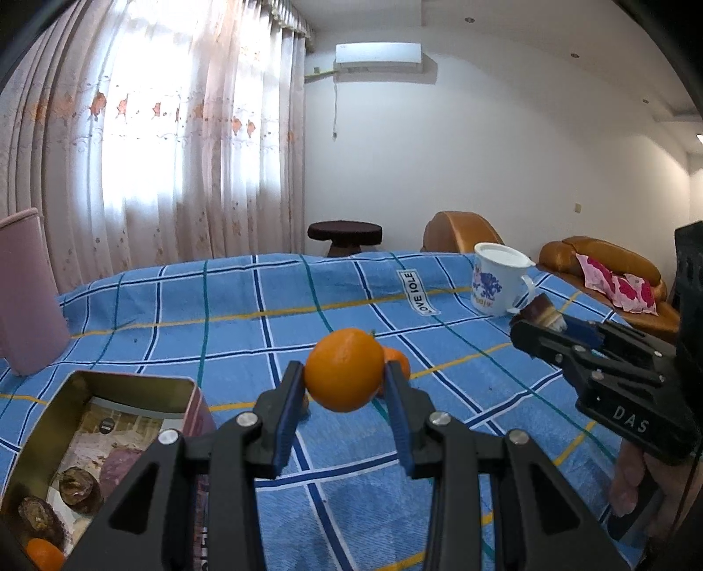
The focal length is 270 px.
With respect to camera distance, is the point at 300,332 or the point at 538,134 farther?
the point at 538,134

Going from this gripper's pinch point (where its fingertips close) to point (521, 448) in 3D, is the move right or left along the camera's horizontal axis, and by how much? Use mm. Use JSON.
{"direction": "right", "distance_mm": 53}

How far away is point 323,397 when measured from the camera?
0.360 feet

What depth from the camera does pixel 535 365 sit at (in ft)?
0.848

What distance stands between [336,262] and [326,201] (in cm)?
224.1

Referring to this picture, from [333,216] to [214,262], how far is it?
7.401 feet

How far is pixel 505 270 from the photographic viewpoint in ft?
1.114

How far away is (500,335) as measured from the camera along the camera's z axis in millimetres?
324

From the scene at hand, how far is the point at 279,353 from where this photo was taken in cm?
28.2

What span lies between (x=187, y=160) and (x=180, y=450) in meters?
1.439

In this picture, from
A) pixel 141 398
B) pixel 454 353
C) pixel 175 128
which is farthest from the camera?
pixel 175 128

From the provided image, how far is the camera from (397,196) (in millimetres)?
2323

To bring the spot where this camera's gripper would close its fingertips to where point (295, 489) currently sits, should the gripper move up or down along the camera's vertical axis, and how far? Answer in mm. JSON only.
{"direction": "down", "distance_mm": 89}

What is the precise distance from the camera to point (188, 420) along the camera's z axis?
138mm

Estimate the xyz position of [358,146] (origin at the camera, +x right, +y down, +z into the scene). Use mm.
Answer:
(138, -1425, 2200)

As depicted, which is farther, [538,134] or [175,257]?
[538,134]

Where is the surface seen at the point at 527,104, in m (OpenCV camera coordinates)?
(1.782, -1.910, 1.610)

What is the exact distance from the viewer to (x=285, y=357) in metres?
0.276

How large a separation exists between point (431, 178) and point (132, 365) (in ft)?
8.242

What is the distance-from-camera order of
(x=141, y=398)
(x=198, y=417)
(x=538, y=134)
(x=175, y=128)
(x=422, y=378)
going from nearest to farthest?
(x=198, y=417), (x=141, y=398), (x=422, y=378), (x=175, y=128), (x=538, y=134)

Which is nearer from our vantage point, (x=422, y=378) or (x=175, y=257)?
(x=422, y=378)

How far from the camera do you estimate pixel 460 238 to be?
1.244 metres

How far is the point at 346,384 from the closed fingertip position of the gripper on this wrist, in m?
0.024

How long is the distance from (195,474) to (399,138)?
2.602 metres

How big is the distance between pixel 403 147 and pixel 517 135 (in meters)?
1.163

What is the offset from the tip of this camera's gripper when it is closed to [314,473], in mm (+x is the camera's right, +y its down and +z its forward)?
(-19, 83, 24)

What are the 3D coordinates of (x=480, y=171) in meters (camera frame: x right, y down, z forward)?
(1.260, -1.190, 2.040)
